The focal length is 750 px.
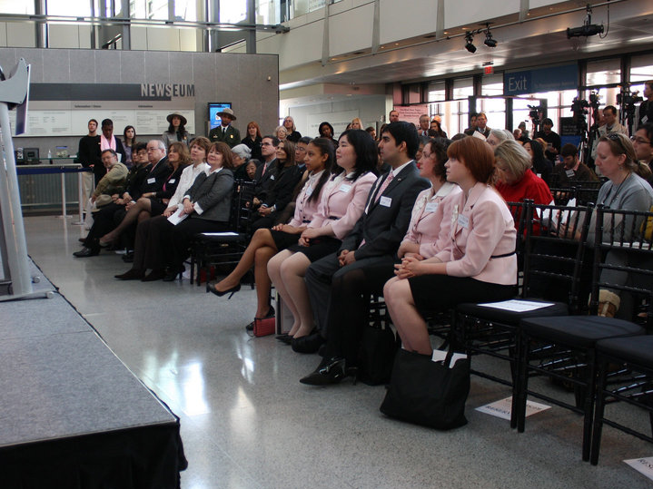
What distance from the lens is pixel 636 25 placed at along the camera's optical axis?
11.0m

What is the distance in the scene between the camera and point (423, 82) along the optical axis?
18412 millimetres

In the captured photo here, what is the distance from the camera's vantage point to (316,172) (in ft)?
15.3

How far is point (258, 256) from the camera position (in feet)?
14.9

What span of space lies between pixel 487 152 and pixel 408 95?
52.9ft

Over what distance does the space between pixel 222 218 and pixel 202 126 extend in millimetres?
8351

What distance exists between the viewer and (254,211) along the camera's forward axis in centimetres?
604

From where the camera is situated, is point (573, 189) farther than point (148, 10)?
No

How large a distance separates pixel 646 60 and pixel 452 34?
3.45 m

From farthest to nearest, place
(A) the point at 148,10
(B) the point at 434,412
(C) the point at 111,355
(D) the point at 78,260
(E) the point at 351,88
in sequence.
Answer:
(E) the point at 351,88 > (A) the point at 148,10 > (D) the point at 78,260 > (B) the point at 434,412 > (C) the point at 111,355

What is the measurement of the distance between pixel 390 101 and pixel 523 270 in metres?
16.2

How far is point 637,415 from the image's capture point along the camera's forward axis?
3.09 metres

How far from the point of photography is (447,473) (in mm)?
2486

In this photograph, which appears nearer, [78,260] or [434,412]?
[434,412]

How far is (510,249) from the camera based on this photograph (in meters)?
3.17

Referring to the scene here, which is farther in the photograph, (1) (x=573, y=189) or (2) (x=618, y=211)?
(1) (x=573, y=189)

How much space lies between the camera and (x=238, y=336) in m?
4.36

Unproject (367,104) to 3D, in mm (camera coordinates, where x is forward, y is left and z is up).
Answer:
(19842, -1065, 3681)

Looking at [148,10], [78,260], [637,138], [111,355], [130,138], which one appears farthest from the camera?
[148,10]

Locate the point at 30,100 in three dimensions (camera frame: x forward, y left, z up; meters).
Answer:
(12.16, 4.92, 2.40)

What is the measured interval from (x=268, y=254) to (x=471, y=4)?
8.43 metres

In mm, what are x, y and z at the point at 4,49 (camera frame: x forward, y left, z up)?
(12365, 5442, 3310)

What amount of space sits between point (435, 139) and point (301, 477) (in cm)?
187
